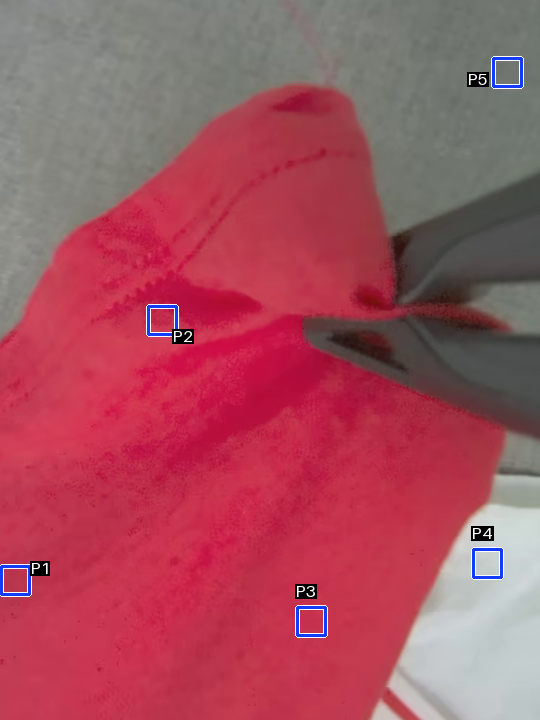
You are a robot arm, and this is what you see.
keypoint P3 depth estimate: 163 mm
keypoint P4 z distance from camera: 164 mm
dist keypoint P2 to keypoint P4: 113 mm
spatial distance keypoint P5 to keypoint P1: 197 mm
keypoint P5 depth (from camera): 154 mm
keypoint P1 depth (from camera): 162 mm
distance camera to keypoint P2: 146 mm
